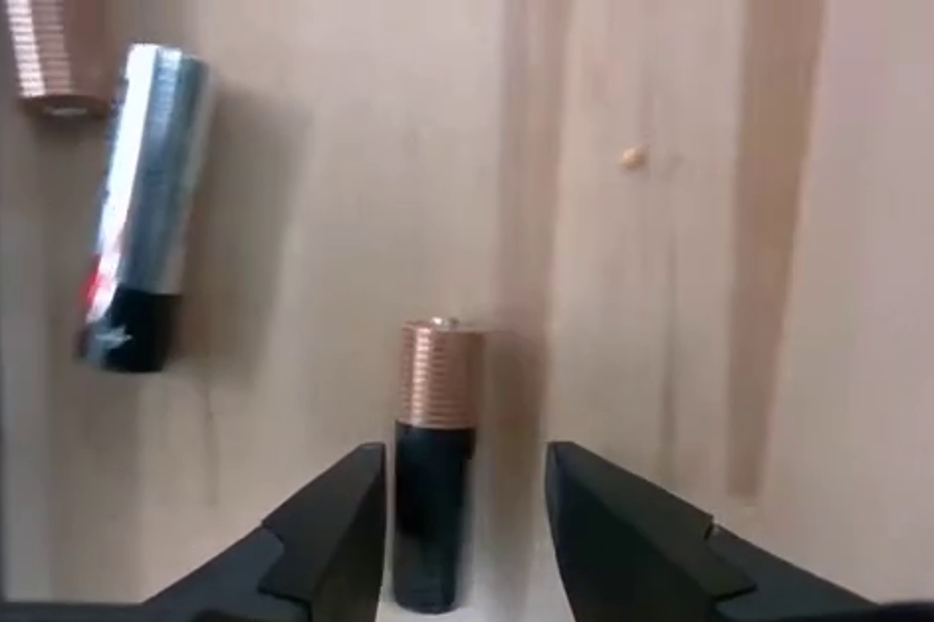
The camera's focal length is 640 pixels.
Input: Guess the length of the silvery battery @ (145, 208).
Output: 0.049 m
